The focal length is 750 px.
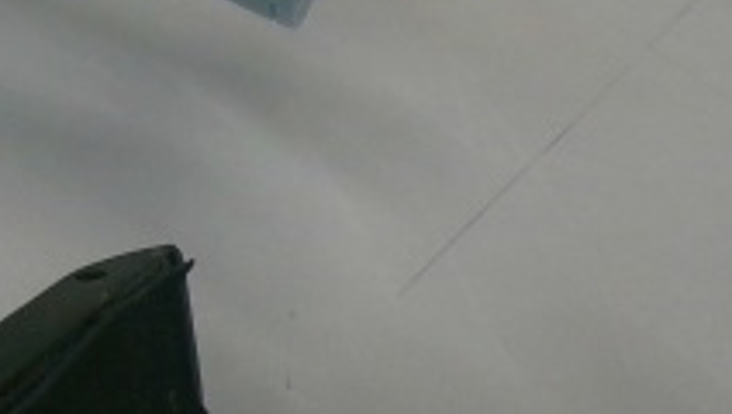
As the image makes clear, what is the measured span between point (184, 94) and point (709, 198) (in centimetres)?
12.8

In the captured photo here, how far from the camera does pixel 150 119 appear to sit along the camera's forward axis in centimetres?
16.0

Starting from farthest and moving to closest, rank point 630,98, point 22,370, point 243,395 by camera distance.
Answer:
point 630,98
point 243,395
point 22,370

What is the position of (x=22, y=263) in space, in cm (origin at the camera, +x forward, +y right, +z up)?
(13.2, -5.4, -1.0)

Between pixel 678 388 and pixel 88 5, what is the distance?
0.15 m

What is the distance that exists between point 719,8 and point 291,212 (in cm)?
19.2

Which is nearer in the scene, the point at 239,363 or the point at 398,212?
the point at 239,363

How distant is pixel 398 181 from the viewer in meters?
0.16

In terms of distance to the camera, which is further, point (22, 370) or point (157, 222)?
point (157, 222)

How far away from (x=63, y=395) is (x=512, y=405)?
0.274 ft

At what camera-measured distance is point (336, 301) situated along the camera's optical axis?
0.455 feet

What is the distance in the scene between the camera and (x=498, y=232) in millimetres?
159

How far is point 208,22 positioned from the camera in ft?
0.61

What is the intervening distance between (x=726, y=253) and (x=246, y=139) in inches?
4.48

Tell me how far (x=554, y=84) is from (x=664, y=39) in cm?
5.9

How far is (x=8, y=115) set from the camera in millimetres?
153

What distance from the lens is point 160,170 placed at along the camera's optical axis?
151mm

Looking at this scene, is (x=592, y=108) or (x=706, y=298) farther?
(x=592, y=108)

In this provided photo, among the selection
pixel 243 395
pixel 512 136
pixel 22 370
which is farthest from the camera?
pixel 512 136

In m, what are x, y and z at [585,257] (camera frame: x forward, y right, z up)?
(0.159, 0.048, -0.011)

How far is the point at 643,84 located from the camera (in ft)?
0.70

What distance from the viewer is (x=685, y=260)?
165mm

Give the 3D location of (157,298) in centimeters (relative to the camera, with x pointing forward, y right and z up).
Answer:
(8.2, -2.1, -1.0)
